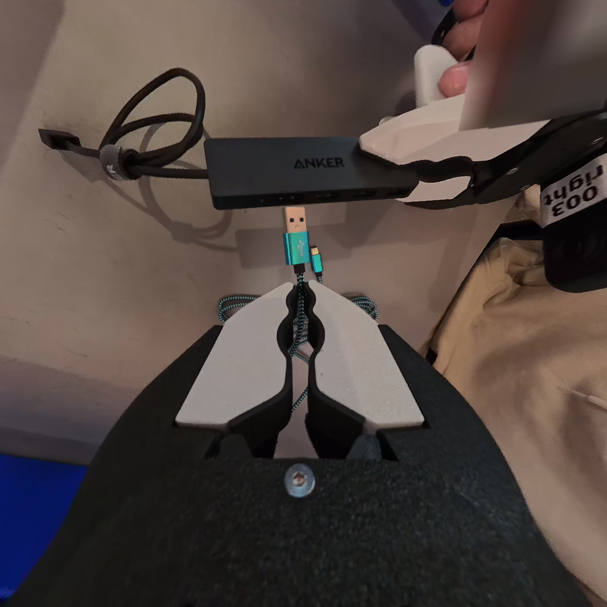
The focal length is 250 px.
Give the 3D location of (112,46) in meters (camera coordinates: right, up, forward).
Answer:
(-0.133, 0.178, 0.177)

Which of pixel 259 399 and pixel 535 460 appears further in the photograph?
pixel 535 460

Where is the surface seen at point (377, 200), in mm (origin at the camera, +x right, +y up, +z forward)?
(76, 105, 261)

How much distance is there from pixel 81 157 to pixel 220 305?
0.149 m

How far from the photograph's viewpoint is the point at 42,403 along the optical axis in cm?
22.2

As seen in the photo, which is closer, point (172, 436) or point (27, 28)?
point (172, 436)

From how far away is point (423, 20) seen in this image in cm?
22.9

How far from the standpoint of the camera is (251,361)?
8.0cm

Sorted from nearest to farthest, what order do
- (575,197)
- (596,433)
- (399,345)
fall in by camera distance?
(399,345), (575,197), (596,433)

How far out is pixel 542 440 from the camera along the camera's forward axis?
0.333 meters

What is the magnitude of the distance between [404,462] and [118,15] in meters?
0.299

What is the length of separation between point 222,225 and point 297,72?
141 mm

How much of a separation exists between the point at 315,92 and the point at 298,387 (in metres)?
0.288

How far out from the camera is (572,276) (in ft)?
0.507

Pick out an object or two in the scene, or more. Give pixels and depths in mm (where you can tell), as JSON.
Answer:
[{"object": "teal-shelled USB-A plug", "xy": [296, 239], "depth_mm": 132}, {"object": "hub", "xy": [279, 170], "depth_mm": 122}, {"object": "teal braided USB cable", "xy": [301, 310]}]

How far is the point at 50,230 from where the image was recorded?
193 mm

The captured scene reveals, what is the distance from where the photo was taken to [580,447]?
301mm

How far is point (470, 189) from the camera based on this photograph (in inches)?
7.09
